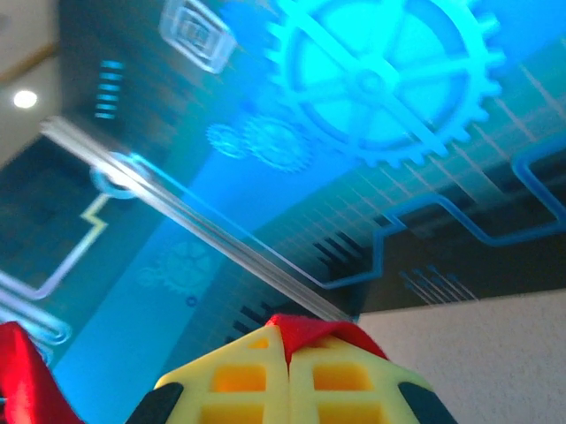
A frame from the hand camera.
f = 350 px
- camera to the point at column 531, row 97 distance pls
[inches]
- 14.9 inches
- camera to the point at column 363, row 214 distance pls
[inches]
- 25.7 inches
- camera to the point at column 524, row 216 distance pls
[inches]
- 19.8 inches
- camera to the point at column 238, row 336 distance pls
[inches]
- 35.3 inches
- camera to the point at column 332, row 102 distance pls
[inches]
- 19.2 inches
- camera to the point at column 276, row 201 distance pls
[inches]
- 28.9 inches
